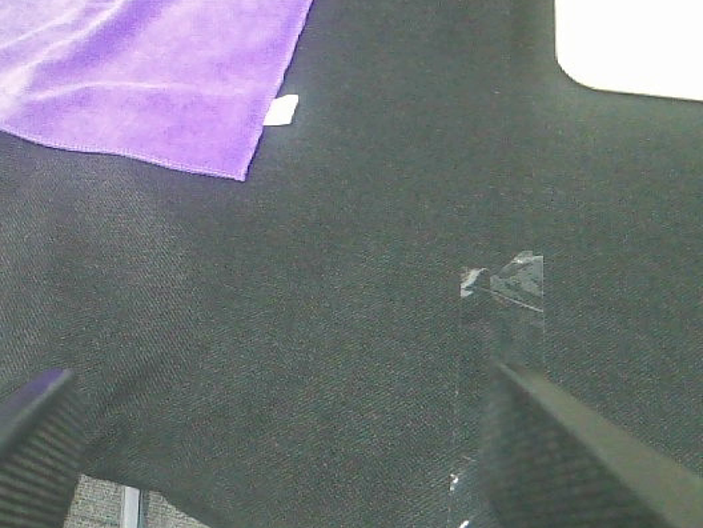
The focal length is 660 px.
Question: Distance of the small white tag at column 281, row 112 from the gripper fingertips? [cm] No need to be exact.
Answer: 34cm

